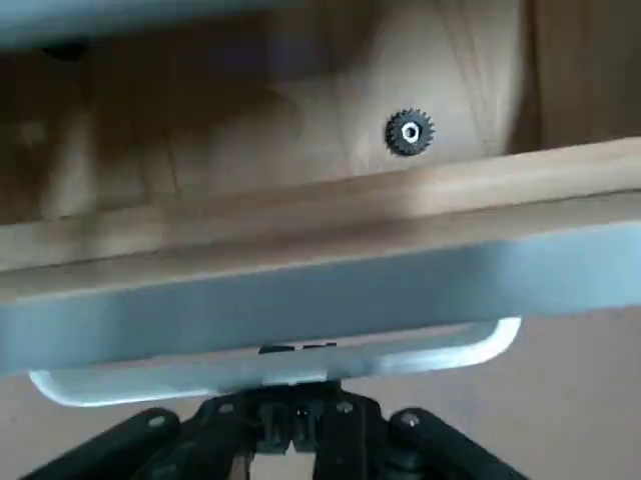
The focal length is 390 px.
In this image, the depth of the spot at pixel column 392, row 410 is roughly 402 millimeters.
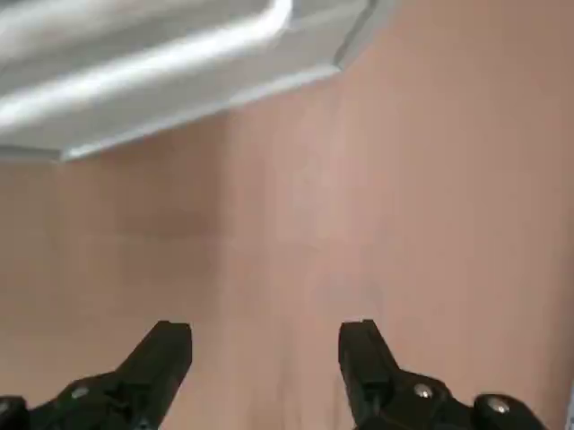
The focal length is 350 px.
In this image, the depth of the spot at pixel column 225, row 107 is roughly 394 millimeters.
